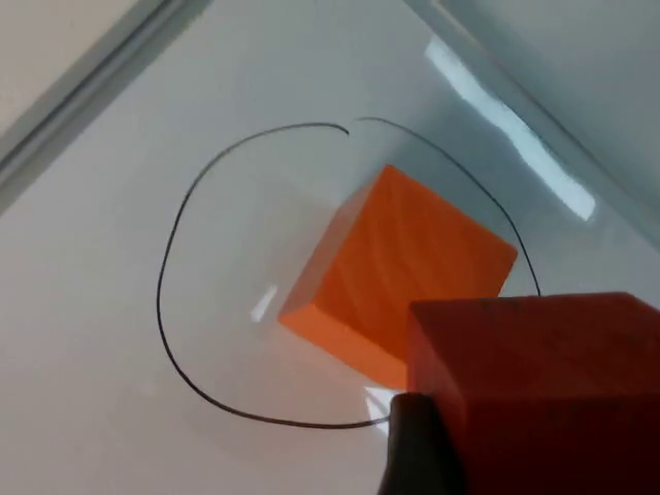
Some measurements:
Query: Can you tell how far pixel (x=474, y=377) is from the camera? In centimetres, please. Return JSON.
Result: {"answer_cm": 10.6}
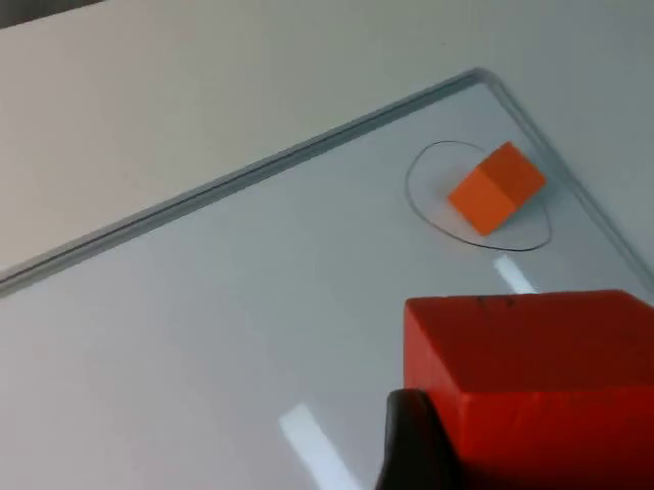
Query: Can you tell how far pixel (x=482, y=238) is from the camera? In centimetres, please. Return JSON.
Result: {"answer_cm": 56.0}
